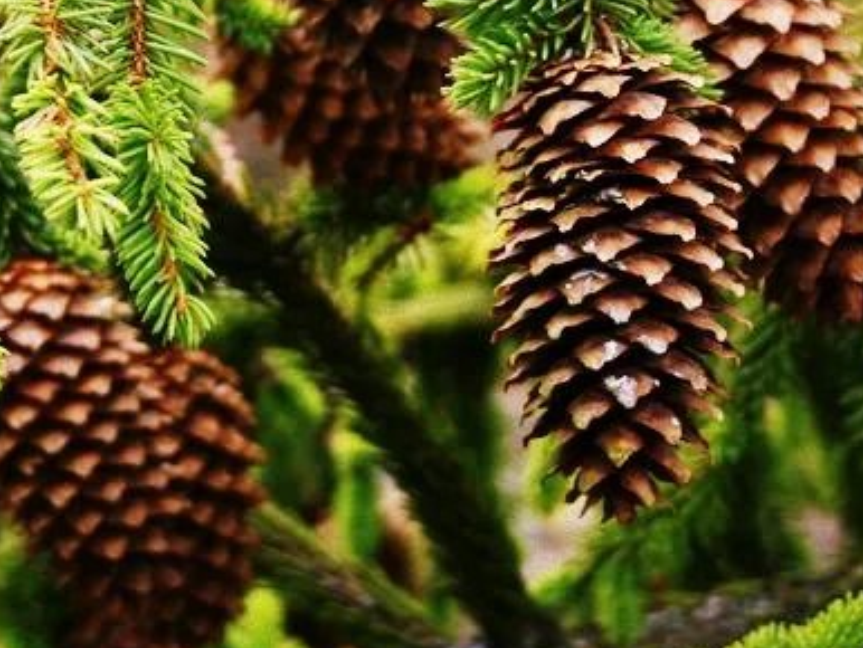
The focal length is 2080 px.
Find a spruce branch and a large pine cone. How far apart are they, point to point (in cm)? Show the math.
Spruce branch: at (383, 421), depth ≈ 54.2 cm
Large pine cone: at (115, 483), depth ≈ 47.0 cm
Gap in the image plane ≈ 6.8 cm
Depth gap = 54.2 − 47.0 = 7.2 cm
Total distance = √(gap in the image plane² + depth gap²) = √(6.8² + 7.2²) = 9.9 cm
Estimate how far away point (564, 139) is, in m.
0.38
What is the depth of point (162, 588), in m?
0.48
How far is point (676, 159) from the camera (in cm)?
37.7
